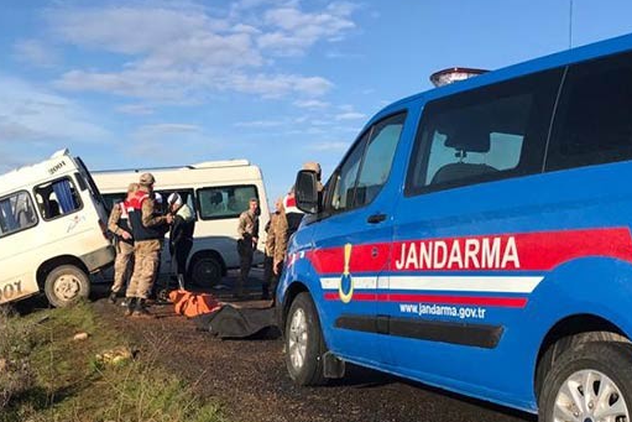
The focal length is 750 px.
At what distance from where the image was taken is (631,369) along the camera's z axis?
3.17 m

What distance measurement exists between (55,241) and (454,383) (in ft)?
32.5

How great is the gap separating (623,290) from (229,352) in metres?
5.40

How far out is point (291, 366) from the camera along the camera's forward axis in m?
6.36

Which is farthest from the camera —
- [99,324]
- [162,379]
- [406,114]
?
[99,324]

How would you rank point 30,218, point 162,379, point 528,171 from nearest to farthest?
1. point 528,171
2. point 162,379
3. point 30,218

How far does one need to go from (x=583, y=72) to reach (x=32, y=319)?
9993 mm

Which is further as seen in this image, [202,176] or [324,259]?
[202,176]

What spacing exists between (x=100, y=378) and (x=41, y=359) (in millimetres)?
1727

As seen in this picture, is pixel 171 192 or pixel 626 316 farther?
pixel 171 192

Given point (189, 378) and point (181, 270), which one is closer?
point (189, 378)

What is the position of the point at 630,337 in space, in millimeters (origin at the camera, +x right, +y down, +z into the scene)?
(1267, 516, 3156)

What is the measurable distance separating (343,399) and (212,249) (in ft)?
36.5

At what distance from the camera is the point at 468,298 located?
13.5 feet

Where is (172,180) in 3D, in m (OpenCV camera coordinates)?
(-3.22, -0.69, 16.66)

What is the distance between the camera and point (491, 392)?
4003mm

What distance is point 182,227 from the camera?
46.1ft

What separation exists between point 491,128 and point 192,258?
1274 cm

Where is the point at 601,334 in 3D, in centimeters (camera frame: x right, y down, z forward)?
(125, 55, 343)

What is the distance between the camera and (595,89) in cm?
368

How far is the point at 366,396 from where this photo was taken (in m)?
5.78

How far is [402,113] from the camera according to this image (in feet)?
17.4

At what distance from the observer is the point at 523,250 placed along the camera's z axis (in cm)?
373
